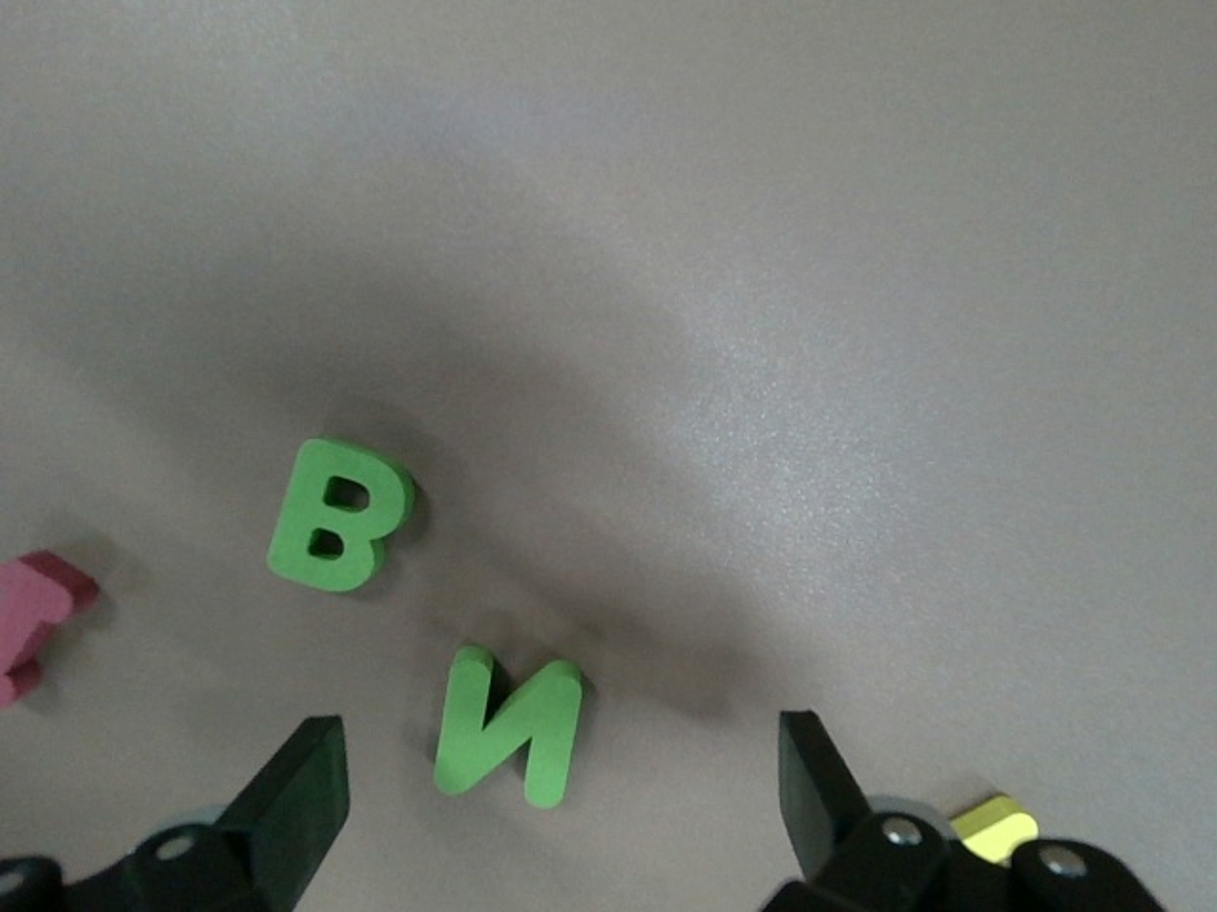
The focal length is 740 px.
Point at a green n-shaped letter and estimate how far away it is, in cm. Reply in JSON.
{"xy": [539, 717], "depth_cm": 16.2}
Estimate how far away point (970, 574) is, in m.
0.17
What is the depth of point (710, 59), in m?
0.15
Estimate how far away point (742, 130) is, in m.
0.16
